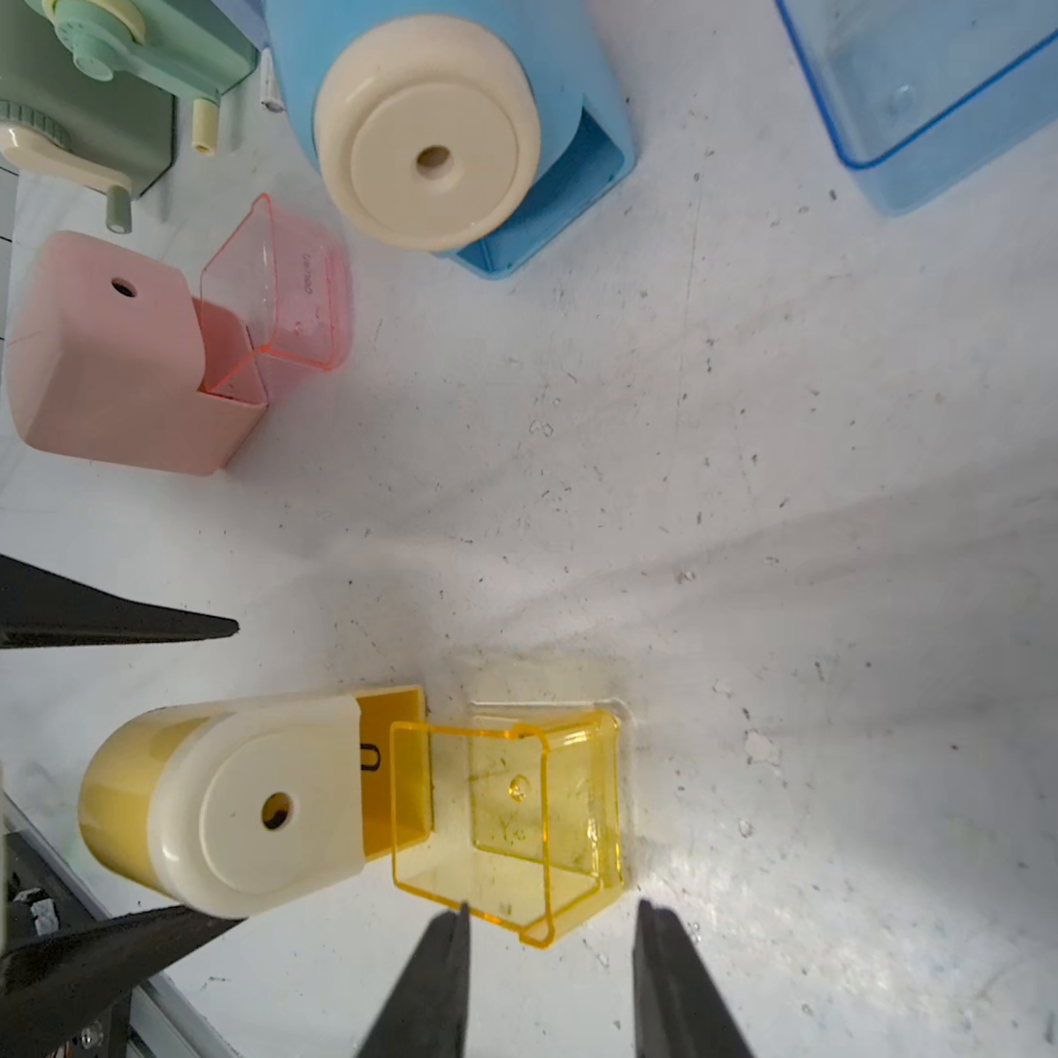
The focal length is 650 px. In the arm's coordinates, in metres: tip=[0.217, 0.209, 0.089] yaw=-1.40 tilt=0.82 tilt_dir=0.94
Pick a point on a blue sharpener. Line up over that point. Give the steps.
Blue sharpener: pixel (447, 132)
Where the gripper would land: (745, 827)
Gap right in the image ≈ -0.037 m
Gap up in the image ≈ 0.140 m
Image right, in the arm's axes = (cos(yaw), sin(yaw)) = (cos(-1.40), sin(-1.40)) = (0.170, -0.985)
Image up, in the arm's axes = (-sin(yaw), cos(yaw)) = (0.985, 0.170)
Move = gap right × image right + gap up × image up = -0.037 × (0.170, -0.985) + 0.140 × (0.985, 0.170) = (0.132, 0.060) m
New position = tip + move = (0.217, 0.209) + (0.132, 0.060) = (0.349, 0.269) m
Distance to move = √(0.132² + 0.060²) = 0.145 m
Already lined up (within 0.02 m)? 0.145 ≥ 0.02, so no
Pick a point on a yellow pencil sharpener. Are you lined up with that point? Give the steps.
Yellow pencil sharpener: pixel (235, 799)
Where the gripper would land: (745, 827)
Gap right in the image ≈ -0.096 m
Gap up in the image ≈ 0.005 m
Image right, in the arm's axes = (cos(yaw), sin(yaw)) = (cos(-1.40), sin(-1.40)) = (0.170, -0.985)
Image up, in the arm's axes = (-sin(yaw), cos(yaw)) = (0.985, 0.170)
Move = gap right × image right + gap up × image up = -0.096 × (0.170, -0.985) + 0.005 × (0.985, 0.170) = (-0.011, 0.095) m
New position = tip + move = (0.217, 0.209) + (-0.011, 0.095) = (0.206, 0.304) m
Distance to move = √((-0.011)² + 0.095²) = 0.096 m
Lined up (within 0.02 m)? 0.096 ≥ 0.02, so no
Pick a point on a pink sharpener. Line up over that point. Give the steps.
Pink sharpener: pixel (106, 357)
Where the gripper would land: (745, 827)
Gap right in the image ≈ -0.202 m
Gap up in the image ≈ 0.132 m
Image right, in the arm's axes = (cos(yaw), sin(yaw)) = (cos(-1.40), sin(-1.40)) = (0.170, -0.985)
Image up, in the arm's axes = (-sin(yaw), cos(yaw)) = (0.985, 0.170)
Move = gap right × image right + gap up × image up = -0.202 × (0.170, -0.985) + 0.132 × (0.985, 0.170) = (0.096, 0.221) m
New position = tip + move = (0.217, 0.209) + (0.096, 0.221) = (0.313, 0.430) m
Distance to move = √(0.096² + 0.221²) = 0.241 m
Already lined up (within 0.02 m)? 0.241 ≥ 0.02, so no
